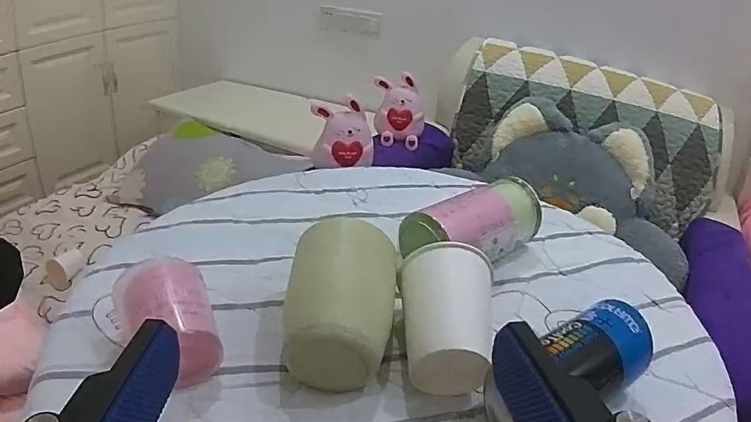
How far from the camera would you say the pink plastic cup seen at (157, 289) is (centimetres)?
Roughly 28.5 cm.
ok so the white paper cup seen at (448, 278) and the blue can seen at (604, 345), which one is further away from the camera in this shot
The white paper cup.
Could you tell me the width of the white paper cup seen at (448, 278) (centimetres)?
Roughly 5.6 cm.
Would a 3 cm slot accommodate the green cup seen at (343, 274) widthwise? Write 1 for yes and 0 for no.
0
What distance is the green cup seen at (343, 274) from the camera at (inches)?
Roughly 11.8 in.
